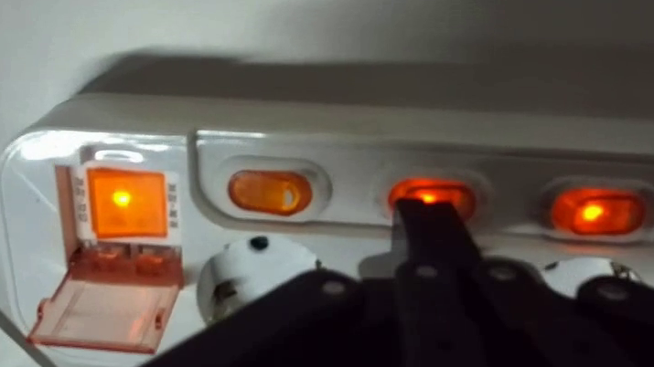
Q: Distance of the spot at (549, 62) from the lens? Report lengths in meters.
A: 0.20 meters.
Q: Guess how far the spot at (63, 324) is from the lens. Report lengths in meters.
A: 0.17 meters.
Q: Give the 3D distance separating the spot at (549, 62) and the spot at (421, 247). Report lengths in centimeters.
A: 9 centimeters.
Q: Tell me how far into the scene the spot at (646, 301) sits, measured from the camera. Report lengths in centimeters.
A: 12 centimeters.
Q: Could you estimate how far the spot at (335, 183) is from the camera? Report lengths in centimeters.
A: 17 centimeters.
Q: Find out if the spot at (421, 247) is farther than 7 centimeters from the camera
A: Yes.
